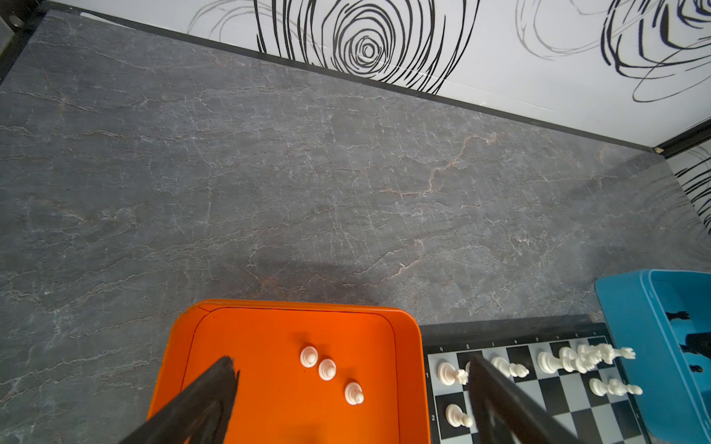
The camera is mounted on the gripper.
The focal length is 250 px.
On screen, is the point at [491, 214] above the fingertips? Yes.
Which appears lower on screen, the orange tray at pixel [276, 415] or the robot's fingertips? The orange tray at pixel [276, 415] is lower in the frame.
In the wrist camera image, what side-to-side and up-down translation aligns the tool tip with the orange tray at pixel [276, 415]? 6.1 cm left and 13.3 cm down should do it.
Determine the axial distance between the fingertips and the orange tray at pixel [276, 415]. 5.6 cm.
